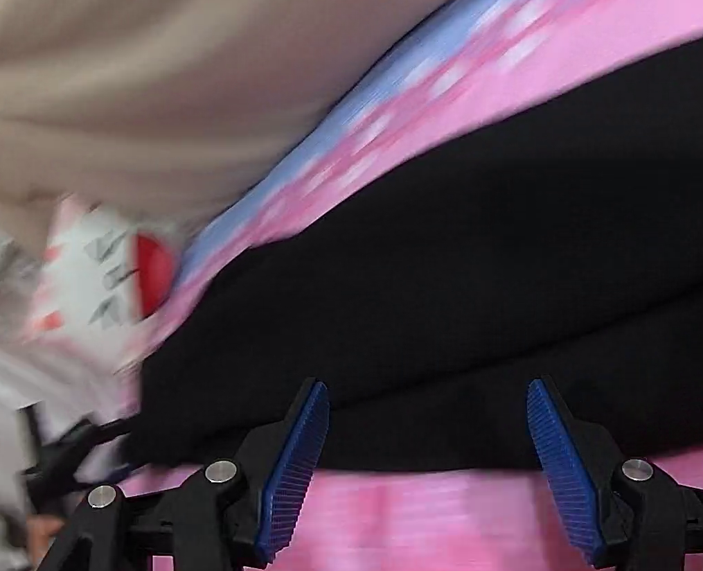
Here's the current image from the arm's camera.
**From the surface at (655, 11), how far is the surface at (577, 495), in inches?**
My estimate is 11.3 inches.

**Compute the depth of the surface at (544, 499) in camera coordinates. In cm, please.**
The depth is 12.6 centimetres.

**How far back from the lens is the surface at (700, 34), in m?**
It's roughly 0.145 metres from the lens.

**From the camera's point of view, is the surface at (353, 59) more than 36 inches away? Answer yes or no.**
No.

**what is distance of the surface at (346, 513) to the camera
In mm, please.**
Around 196 millimetres.

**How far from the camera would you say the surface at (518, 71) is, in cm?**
Approximately 26.5 centimetres.

